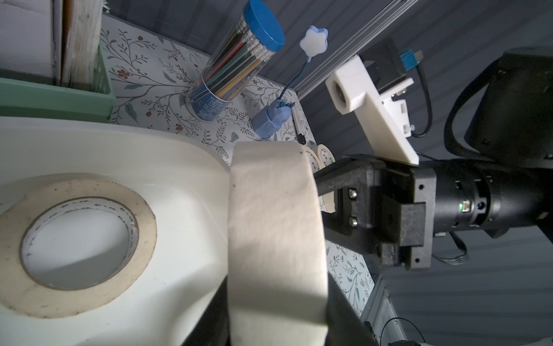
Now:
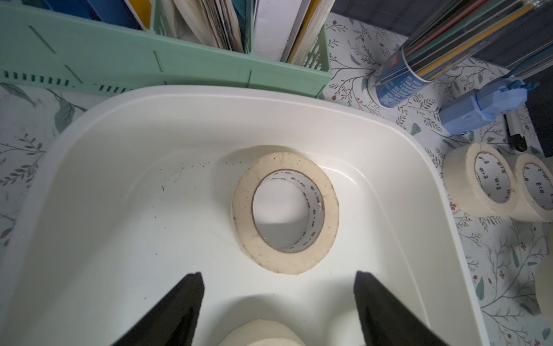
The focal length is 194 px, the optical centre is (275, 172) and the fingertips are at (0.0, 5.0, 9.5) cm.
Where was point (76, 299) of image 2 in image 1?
out of view
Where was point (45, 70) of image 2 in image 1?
out of view
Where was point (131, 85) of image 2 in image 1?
out of view
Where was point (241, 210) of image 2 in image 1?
[3, 265]
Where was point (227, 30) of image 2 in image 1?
out of view
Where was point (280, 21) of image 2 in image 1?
[28, 36]
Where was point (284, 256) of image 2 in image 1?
[86, 292]
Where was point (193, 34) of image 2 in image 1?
out of view
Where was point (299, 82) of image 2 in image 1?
[73, 104]
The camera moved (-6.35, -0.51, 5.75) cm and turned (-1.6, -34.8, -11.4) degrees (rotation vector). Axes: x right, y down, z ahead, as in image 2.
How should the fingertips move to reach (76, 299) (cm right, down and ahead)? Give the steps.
In image 1: out of view, so can't triangulate
Estimated depth ≈ 13.7 cm
Right of the camera ≈ -14.1 cm
Down from the camera ≈ 8.4 cm
From the fingertips = (right, down, depth) − fingertips = (-14.1, 8.4, 13.7) − (0.0, 5.0, 9.5) = (-14.1, 3.4, 4.2) cm
Would closing now pinch that exact spot? no
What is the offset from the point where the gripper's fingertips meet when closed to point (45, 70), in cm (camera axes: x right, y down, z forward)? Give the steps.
In image 1: out of view, so can't triangulate
Estimated depth ≈ 17.8 cm
Right of the camera ≈ -21.2 cm
Down from the camera ≈ -8.8 cm
From the fingertips = (right, down, depth) − fingertips = (-21.2, -8.8, 17.8) − (0.0, 5.0, 9.5) = (-21.2, -13.8, 8.3) cm
Would closing now pinch that exact spot? no
